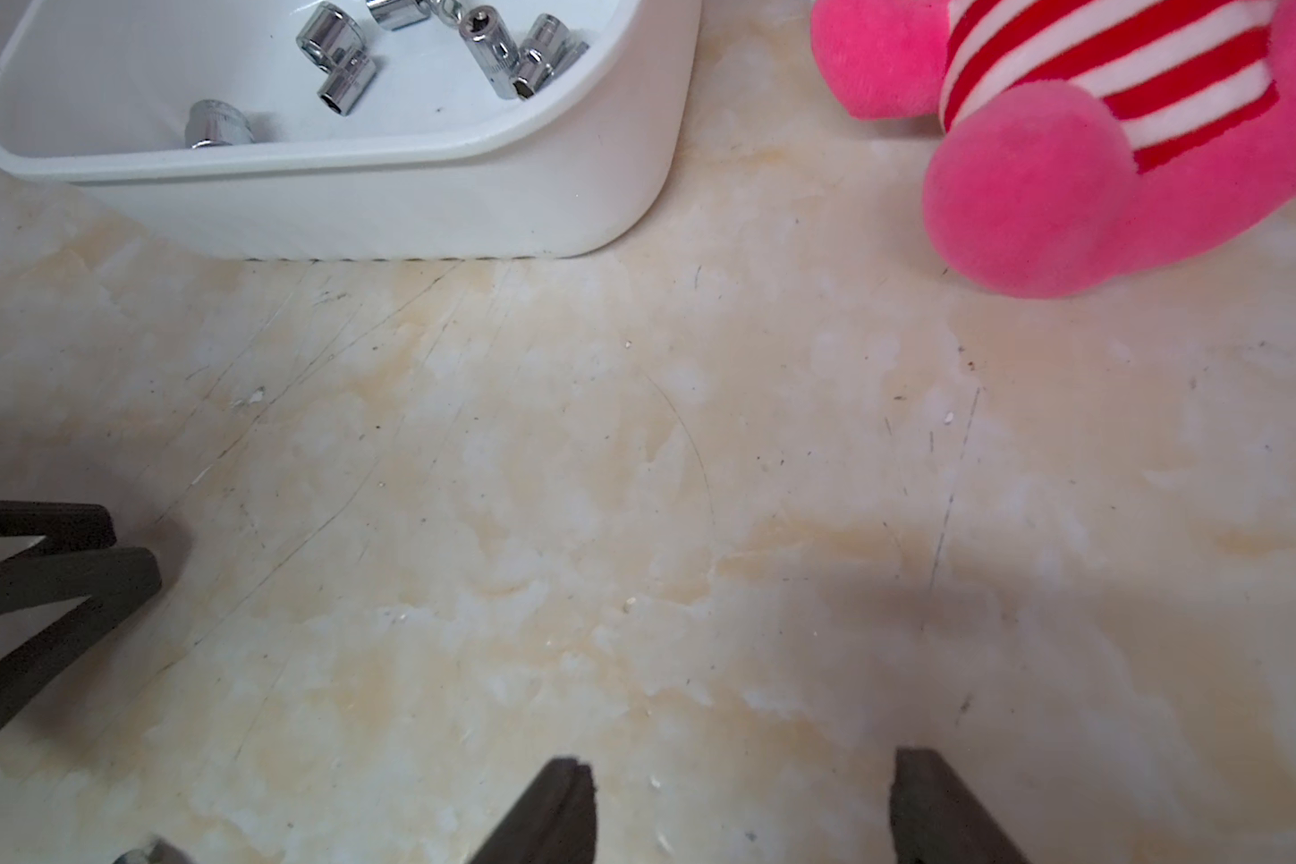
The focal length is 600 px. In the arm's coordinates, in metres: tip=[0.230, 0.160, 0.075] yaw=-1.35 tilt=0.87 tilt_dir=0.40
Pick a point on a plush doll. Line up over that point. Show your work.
Plush doll: pixel (1155, 81)
Going straight down, the gripper lands at: (787, 771)
Gap right in the picture ≈ 0.094 m
Gap up in the picture ≈ 0.134 m
Picture right, in the arm's axes = (cos(yaw), sin(yaw)) = (cos(-1.35), sin(-1.35)) = (0.219, -0.976)
Picture up, in the arm's axes = (-sin(yaw), cos(yaw)) = (0.976, 0.219)
Move = gap right × picture right + gap up × picture up = 0.094 × (0.219, -0.976) + 0.134 × (0.976, 0.219) = (0.151, -0.062) m
Target = tip + move = (0.230, 0.160) + (0.151, -0.062) = (0.381, 0.098) m
Length of the move = √(0.151² + (-0.062)²) = 0.163 m
Lined up already (within 0.02 m)? 0.163 ≥ 0.02, so no
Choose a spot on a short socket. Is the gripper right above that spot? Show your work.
Short socket: pixel (338, 93)
Going straight down, the gripper lands at: (787, 771)
Gap right in the picture ≈ -0.188 m
Gap up in the picture ≈ 0.247 m
Picture right, in the arm's axes = (cos(yaw), sin(yaw)) = (cos(-1.35), sin(-1.35)) = (0.219, -0.976)
Picture up, in the arm's axes = (-sin(yaw), cos(yaw)) = (0.976, 0.219)
Move = gap right × picture right + gap up × picture up = -0.188 × (0.219, -0.976) + 0.247 × (0.976, 0.219) = (0.200, 0.238) m
Target = tip + move = (0.230, 0.160) + (0.200, 0.238) = (0.430, 0.398) m
Length of the move = √(0.200² + 0.238²) = 0.311 m
Lined up (within 0.02 m)? 0.311 ≥ 0.02, so no
